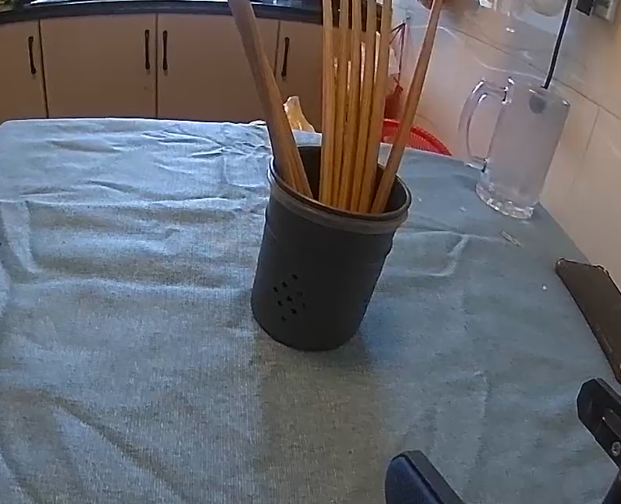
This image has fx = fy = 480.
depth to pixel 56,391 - 22.3 cm
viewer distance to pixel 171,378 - 25.2 cm
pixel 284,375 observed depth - 27.4 cm
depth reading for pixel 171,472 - 20.5 cm
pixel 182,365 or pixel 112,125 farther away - Pixel 112,125
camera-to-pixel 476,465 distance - 24.9 cm
